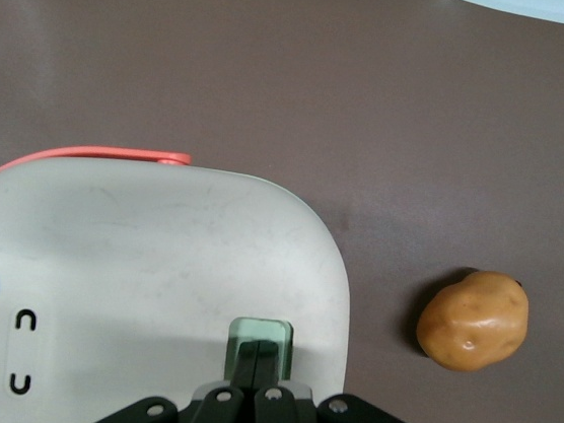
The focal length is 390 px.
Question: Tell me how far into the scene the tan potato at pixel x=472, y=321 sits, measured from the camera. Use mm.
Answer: 285 mm.

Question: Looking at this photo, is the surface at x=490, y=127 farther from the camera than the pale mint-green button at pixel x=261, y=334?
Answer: Yes.

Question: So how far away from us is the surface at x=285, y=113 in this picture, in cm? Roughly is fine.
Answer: 34 cm.

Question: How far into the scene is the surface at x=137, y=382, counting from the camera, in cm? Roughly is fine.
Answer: 15 cm.

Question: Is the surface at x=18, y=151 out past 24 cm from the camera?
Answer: Yes.

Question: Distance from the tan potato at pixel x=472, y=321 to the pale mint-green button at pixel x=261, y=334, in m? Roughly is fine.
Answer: 0.20 m.

